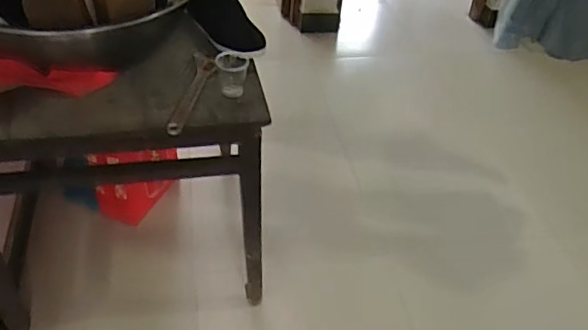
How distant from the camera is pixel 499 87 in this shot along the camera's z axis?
2270 millimetres

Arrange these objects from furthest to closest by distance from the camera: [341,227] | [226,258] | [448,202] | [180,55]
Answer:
[448,202], [341,227], [226,258], [180,55]

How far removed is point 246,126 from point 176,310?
630mm

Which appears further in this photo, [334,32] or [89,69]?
[334,32]

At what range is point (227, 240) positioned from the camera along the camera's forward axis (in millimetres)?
1575

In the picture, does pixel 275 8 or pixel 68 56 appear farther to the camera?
pixel 275 8

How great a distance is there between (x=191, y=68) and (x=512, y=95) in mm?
1663

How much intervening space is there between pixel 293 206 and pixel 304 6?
1.21 m

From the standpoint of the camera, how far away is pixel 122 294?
1.40 metres

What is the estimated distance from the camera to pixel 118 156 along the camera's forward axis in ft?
4.81

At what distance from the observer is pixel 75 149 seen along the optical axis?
155.4cm

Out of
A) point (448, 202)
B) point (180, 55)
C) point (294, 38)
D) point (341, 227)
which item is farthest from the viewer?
point (294, 38)

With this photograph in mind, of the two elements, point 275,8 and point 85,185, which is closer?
point 85,185

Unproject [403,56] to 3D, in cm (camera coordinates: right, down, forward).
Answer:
(48.5, -47.9, 229.2)

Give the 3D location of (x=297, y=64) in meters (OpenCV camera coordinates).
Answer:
(0.014, -0.415, 2.137)

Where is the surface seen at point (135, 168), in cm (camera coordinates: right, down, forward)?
(-48.1, 1.0, 156.9)

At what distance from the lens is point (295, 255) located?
1551 mm

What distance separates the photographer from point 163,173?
5.192 feet

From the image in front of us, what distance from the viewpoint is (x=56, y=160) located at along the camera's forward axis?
5.259ft

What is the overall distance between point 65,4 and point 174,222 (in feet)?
2.73

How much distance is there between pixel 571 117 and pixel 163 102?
1.93 m

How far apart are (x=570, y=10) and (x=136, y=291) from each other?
1267 millimetres

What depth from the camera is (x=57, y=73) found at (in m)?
1.03
